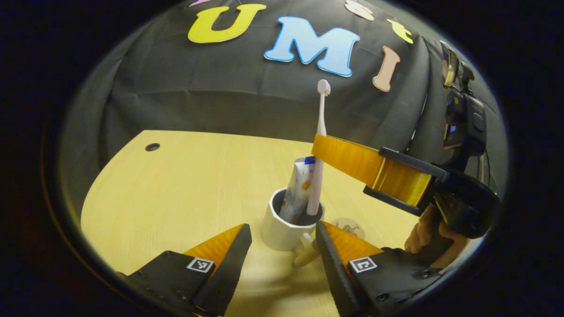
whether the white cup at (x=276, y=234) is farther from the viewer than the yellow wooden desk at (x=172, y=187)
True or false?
false
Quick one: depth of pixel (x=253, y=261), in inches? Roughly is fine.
Along the camera's viewing axis, pixel (x=253, y=261) is 9 in out.
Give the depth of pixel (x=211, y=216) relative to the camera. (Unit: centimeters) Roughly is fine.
The estimated depth of pixel (x=211, y=216) from the camera is 29 cm.
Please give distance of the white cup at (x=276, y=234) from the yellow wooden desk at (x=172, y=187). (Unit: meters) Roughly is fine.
The yellow wooden desk at (x=172, y=187) lies at a distance from the white cup at (x=276, y=234) of about 0.31 m.
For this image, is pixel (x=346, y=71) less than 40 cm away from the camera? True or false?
false
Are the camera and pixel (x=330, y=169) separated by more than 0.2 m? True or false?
true
